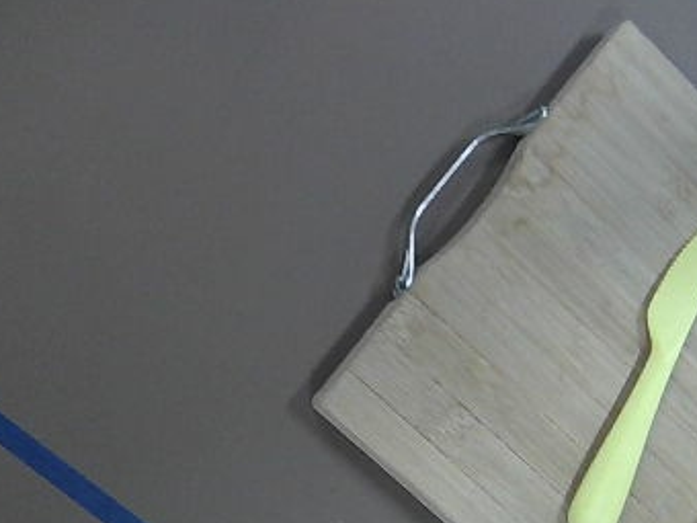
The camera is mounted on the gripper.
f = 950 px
(1) Report the depth value at the spot at pixel (556,56). Use m. Round it.
Solution: 0.47
(2) From where this photo was taken, how far away is the spot at pixel (310,339) (m)? Round it.
Solution: 0.42
(3) Please determine how far apart the spot at pixel (636,294) and the spot at pixel (310,339) are. Use m. Round it.
Solution: 0.16
(4) Please tell me the depth of the spot at pixel (636,294) as seen from the camera. Use m. Round it.
Solution: 0.45
(5) What distance separates the spot at pixel (398,87) from the camera (m)? Round it.
Solution: 0.45
(6) what depth is the spot at pixel (304,325) at
Use m. Round it.
Solution: 0.42
